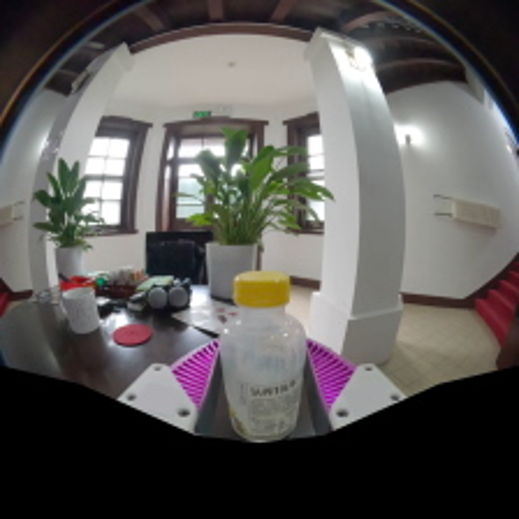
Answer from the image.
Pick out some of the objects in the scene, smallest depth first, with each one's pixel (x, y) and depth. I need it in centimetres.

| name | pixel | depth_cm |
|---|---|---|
| red round coaster | [130, 334] | 32.6 |
| paper sheet | [212, 316] | 46.7 |
| gray headphones | [174, 297] | 47.3 |
| black office chair | [167, 253] | 100.8 |

